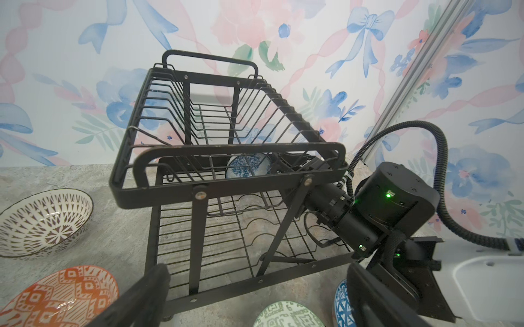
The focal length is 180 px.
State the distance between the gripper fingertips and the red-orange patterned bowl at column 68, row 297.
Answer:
roughly 321mm
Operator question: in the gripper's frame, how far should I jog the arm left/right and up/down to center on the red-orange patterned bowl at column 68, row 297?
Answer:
left 256mm and down 171mm
